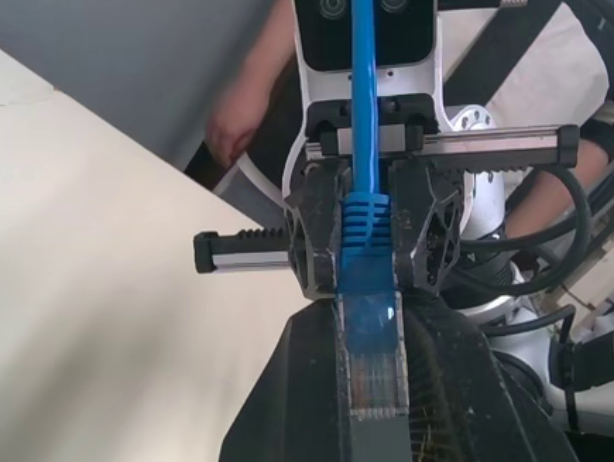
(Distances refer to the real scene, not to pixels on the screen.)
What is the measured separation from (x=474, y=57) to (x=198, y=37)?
44.4cm

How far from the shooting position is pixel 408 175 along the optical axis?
123mm

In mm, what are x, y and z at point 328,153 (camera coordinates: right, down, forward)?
(7, -25, 180)

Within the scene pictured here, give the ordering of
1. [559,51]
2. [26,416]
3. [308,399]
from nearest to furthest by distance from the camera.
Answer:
[308,399], [26,416], [559,51]

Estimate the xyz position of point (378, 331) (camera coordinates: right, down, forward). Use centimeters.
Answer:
(1.2, 1.6, 8.9)

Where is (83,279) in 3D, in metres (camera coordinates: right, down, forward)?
(-0.157, 0.034, 0.395)

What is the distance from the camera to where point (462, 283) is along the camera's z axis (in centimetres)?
27.8

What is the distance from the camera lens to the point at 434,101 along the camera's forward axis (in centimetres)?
17.3

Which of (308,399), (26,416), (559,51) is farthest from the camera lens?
(559,51)

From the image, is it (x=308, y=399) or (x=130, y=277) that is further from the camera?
(x=130, y=277)

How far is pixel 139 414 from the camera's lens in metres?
0.329

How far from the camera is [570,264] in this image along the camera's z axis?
0.208m

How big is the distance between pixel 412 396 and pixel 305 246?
0.112 feet

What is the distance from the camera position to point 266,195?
84.7 cm

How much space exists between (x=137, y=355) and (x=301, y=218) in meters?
0.295

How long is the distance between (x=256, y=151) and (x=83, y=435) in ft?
1.915

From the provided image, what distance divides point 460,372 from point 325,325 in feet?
0.069

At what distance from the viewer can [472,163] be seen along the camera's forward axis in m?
0.164

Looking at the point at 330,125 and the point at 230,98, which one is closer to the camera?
the point at 330,125

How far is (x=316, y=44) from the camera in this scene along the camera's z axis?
0.177 metres

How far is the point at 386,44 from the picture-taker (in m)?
0.169

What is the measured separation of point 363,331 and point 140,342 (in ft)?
1.049

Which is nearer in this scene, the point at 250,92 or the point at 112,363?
the point at 112,363
